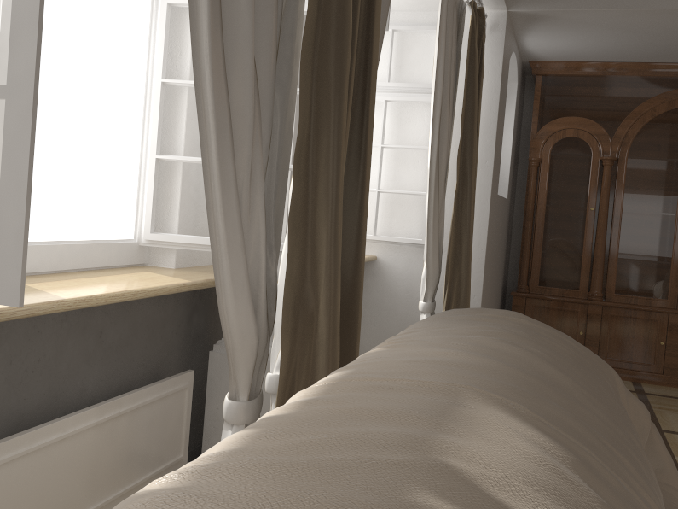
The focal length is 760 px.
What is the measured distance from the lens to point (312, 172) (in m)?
1.67

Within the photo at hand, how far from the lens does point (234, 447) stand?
570mm

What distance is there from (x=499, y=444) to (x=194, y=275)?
80.9 inches

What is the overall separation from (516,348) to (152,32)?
205cm

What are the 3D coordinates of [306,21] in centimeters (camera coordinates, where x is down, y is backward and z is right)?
(-49, -159, -7)

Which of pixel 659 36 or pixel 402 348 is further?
pixel 659 36

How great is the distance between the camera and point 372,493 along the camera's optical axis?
1.51 ft

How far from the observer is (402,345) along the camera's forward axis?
1041 millimetres

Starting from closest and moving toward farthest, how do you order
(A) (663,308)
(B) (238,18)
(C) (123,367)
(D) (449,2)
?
(B) (238,18)
(C) (123,367)
(D) (449,2)
(A) (663,308)

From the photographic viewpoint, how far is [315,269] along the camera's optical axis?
1694mm

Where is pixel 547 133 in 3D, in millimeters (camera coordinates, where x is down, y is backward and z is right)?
(-912, -5762, 1575)

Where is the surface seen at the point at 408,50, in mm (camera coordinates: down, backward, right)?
(-1239, -4598, 420)

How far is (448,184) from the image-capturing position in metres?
4.56

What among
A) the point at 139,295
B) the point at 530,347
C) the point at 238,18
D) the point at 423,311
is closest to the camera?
the point at 530,347

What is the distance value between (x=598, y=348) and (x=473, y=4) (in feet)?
9.56

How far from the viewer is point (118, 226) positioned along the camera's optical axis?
270 centimetres

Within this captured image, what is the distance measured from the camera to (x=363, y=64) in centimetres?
198

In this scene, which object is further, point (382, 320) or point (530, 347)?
point (382, 320)

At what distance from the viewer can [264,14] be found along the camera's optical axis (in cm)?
152

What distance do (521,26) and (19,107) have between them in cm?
418

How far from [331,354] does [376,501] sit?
4.02ft

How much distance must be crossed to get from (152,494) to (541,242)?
18.3 ft

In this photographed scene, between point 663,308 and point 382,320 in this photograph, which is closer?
point 382,320
